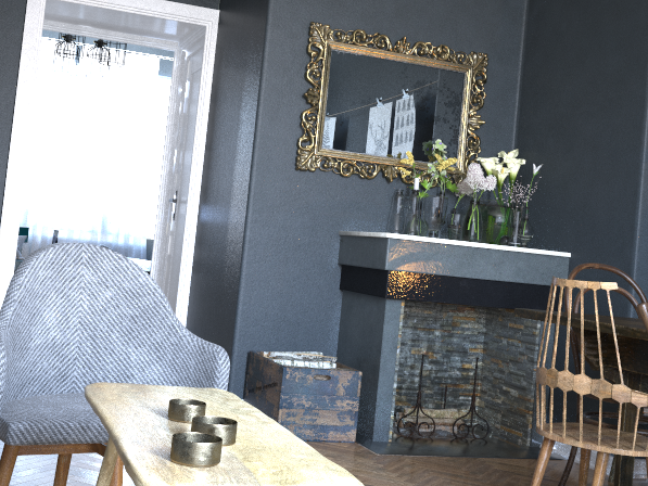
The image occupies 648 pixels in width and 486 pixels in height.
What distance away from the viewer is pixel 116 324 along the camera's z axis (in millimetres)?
2681

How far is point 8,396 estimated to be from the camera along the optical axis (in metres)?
2.43

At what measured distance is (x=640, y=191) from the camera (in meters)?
4.34

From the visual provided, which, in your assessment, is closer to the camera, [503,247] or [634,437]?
[634,437]

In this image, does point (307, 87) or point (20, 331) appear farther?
point (307, 87)

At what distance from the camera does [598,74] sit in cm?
470

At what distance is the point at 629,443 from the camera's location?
2.94 meters

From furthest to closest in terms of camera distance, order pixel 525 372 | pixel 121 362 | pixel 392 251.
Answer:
pixel 525 372, pixel 392 251, pixel 121 362

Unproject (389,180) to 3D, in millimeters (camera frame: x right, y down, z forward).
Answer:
(342, -329, 5060)

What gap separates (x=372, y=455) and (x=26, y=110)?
286 centimetres

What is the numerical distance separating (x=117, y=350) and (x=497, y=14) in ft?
11.3

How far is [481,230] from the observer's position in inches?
195

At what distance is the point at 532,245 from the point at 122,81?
629 centimetres

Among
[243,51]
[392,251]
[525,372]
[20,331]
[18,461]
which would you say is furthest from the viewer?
[243,51]

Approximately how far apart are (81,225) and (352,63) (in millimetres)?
5795

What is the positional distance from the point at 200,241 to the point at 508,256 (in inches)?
76.5

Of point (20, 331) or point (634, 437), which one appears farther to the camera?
point (634, 437)

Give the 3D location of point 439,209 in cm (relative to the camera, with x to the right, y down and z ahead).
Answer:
(59, -17, 496)

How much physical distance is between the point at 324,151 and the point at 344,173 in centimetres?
16

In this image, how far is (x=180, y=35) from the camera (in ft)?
21.4

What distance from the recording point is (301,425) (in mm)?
4349

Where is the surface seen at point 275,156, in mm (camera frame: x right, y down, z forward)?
(-249, -440, 4884)

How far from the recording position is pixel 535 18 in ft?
17.3
